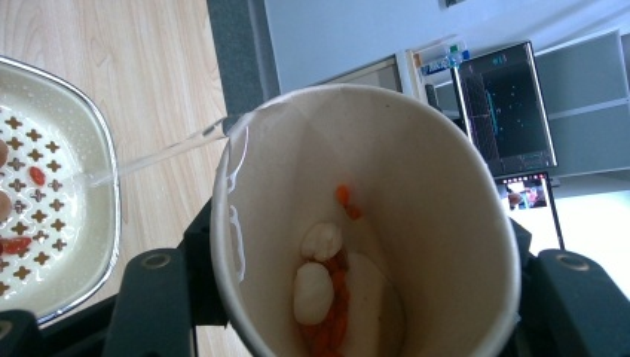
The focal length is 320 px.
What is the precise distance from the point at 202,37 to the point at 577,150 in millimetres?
1960

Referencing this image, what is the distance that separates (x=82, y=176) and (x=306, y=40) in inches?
60.00

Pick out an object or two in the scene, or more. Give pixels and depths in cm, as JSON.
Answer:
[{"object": "paper cup", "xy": [446, 223], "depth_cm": 9.2}, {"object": "metal-rimmed strainer pot", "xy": [112, 185], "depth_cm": 21.1}]

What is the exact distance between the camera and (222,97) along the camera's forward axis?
0.50m

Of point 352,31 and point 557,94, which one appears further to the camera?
point 557,94

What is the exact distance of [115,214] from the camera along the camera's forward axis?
208mm

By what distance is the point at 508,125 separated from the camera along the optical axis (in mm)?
1550

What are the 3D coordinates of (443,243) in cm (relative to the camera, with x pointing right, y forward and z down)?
(3.8, 9.3, 1.9)

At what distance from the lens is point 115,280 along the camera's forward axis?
1.051 ft

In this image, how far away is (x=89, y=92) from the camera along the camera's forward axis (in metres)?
0.33

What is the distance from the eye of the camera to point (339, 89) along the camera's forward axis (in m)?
0.10

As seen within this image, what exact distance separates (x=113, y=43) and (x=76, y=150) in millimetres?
214

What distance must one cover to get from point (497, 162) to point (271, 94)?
1.19m

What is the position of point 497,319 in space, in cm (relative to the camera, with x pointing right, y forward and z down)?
(3.6, 6.3, 2.8)

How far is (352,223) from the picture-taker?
137 millimetres

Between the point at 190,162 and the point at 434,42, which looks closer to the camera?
the point at 190,162

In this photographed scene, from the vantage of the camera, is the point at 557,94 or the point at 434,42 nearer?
the point at 434,42

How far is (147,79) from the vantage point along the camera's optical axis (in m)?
0.39
